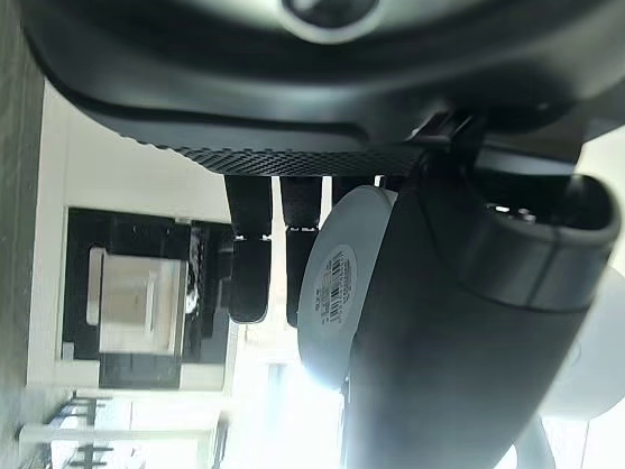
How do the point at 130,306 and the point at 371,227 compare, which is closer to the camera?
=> The point at 371,227.
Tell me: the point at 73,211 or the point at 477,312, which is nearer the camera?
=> The point at 477,312.
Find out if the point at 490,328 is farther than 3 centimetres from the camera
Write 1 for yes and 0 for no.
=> 1
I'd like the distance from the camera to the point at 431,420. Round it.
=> Approx. 6 centimetres.
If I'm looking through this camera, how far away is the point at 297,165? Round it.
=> Approx. 10 centimetres.
